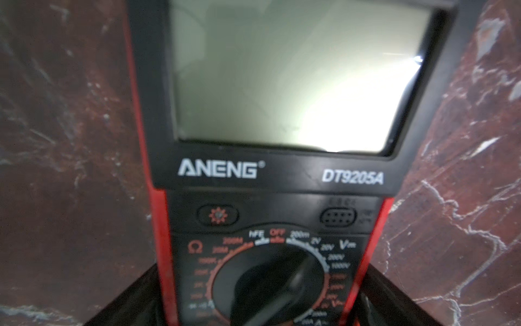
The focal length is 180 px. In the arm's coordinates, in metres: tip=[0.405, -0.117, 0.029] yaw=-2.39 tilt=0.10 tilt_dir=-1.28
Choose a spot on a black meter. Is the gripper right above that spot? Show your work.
Black meter: pixel (286, 95)
Spot straight below the gripper: (259, 244)
Offset right in the image ≈ 0.007 m
Offset up in the image ≈ 0.079 m
Image right, in the arm's axes = (cos(yaw), sin(yaw)) = (cos(-2.39), sin(-2.39)) = (-0.731, -0.683)
Image up, in the arm's axes = (-sin(yaw), cos(yaw)) = (0.683, -0.731)
Move = offset right × image right + offset up × image up = 0.007 × (-0.731, -0.683) + 0.079 × (0.683, -0.731) = (0.049, -0.063) m
Target = tip + move = (0.405, -0.117) + (0.049, -0.063) = (0.454, -0.180) m
Distance to move = √(0.049² + (-0.063)²) = 0.080 m
Lined up (within 0.02 m)? 0.080 ≥ 0.02, so no
